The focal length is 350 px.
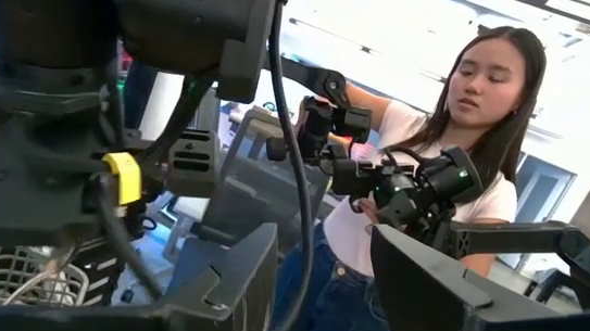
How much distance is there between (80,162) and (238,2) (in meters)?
0.106

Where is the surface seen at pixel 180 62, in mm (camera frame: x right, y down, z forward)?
(-54, -49, 165)

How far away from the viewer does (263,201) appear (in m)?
1.533

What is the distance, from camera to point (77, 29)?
15.8cm

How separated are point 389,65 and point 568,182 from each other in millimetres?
2203

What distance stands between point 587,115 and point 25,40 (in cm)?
439.8

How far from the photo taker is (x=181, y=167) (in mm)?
217

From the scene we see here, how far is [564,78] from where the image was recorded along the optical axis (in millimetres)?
3314

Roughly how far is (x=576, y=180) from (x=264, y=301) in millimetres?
4566

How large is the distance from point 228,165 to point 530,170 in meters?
3.584

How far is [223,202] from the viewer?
1525 mm

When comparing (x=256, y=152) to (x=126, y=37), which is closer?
(x=126, y=37)

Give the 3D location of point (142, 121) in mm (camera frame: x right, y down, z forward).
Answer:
(-1124, -328, 2571)

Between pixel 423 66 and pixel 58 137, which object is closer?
pixel 58 137

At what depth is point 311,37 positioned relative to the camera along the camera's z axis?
150.79 inches

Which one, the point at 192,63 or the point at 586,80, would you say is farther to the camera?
the point at 586,80

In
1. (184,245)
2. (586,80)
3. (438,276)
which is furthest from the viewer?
(586,80)

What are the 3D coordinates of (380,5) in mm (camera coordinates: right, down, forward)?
(855, -1596, 3557)

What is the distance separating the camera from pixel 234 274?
68 mm

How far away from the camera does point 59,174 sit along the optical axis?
6.44 inches

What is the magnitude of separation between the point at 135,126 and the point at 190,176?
261.5 cm

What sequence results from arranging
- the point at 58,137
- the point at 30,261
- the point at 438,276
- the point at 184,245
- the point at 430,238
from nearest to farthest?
the point at 438,276
the point at 58,137
the point at 30,261
the point at 430,238
the point at 184,245

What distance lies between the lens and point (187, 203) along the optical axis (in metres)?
1.152
